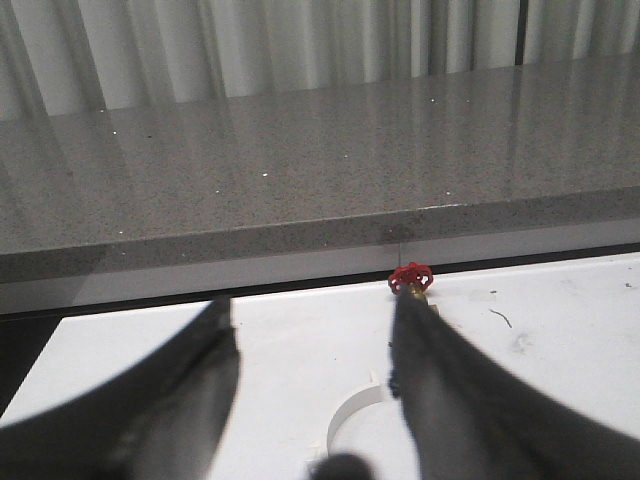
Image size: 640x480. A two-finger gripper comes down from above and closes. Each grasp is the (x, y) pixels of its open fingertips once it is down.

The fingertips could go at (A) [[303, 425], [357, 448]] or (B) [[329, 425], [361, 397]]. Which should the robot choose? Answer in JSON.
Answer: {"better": "A", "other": "too_narrow"}

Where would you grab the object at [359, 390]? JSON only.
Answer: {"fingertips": [[340, 385], [353, 445]]}

